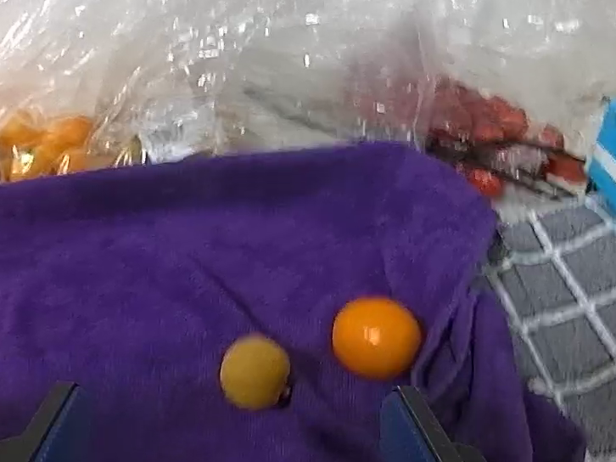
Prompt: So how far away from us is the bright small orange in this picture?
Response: 19.2 centimetres

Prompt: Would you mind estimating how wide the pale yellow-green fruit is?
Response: 2.6 centimetres

